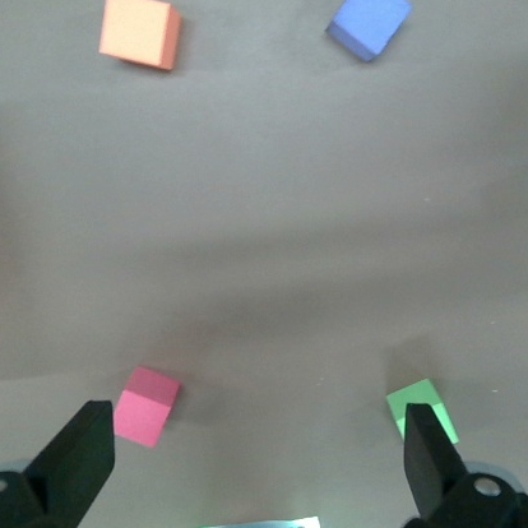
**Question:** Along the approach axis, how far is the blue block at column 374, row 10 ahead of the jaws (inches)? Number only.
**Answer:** 13.7

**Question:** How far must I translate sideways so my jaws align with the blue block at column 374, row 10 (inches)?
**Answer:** right: 3.6

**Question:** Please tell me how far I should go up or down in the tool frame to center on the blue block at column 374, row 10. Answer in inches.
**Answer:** up: 9.8

